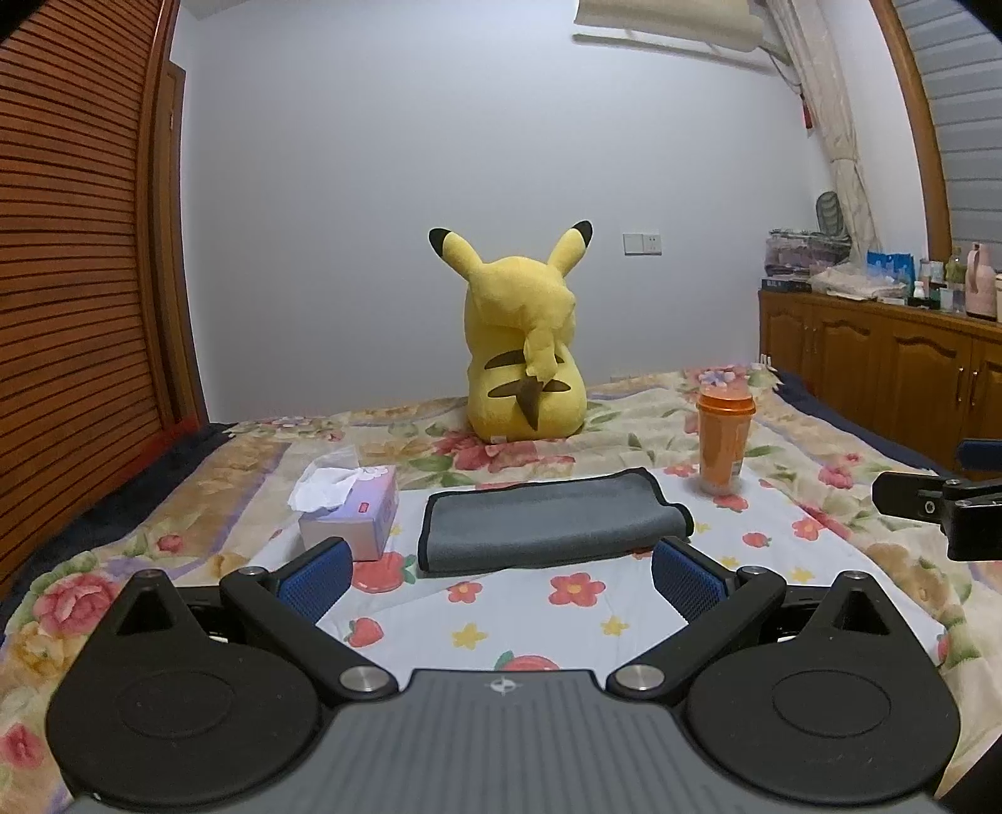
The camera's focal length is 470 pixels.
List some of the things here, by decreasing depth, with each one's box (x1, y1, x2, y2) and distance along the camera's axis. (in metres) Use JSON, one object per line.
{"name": "white light switch", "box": [643, 234, 662, 255], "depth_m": 1.794}
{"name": "white light switch", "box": [622, 234, 645, 255], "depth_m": 1.791}
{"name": "yellow Pikachu plush toy", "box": [430, 221, 592, 443], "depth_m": 0.836}
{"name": "orange plastic cup", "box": [696, 386, 756, 495], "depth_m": 0.548}
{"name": "gray cloth mat", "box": [418, 468, 693, 575], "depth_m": 0.525}
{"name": "tissue box", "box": [299, 466, 399, 561], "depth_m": 0.485}

